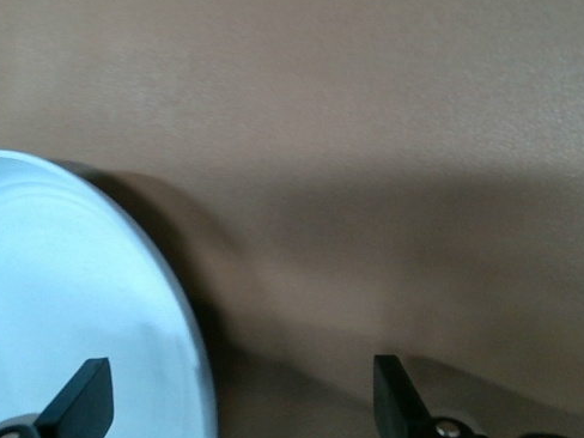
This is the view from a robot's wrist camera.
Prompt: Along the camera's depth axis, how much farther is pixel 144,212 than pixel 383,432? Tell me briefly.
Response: Depth difference is 5.4 cm.

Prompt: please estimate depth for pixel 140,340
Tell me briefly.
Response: Approximately 18.7 cm.

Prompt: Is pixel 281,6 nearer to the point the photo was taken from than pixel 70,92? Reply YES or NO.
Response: YES

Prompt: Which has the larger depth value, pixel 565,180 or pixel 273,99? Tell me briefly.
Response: Pixel 273,99 sits farther back.

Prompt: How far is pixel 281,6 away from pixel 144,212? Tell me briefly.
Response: Somewhere around 9.9 cm.

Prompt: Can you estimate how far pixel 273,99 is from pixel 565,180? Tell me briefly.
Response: 9.5 cm or so.

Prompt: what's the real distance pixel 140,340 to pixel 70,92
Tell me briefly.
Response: 11.6 cm or so.

